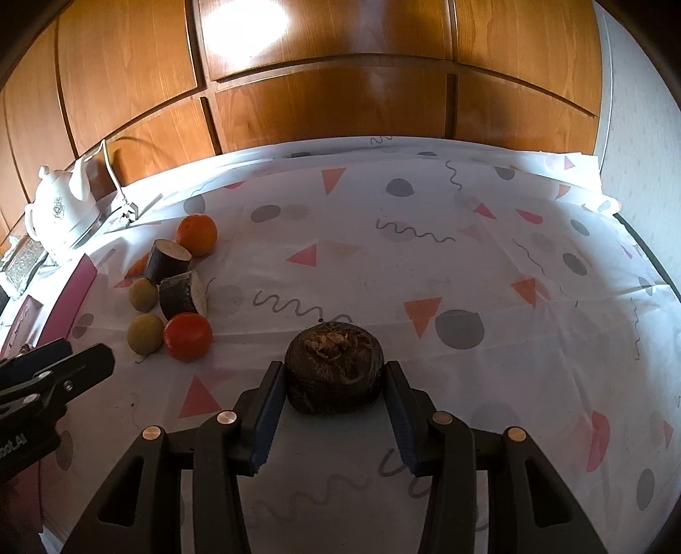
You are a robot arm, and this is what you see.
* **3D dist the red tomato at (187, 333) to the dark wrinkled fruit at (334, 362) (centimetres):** 8.4
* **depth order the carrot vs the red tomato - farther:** carrot
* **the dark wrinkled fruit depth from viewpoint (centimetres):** 10.7
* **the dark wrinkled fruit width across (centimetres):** 4.2
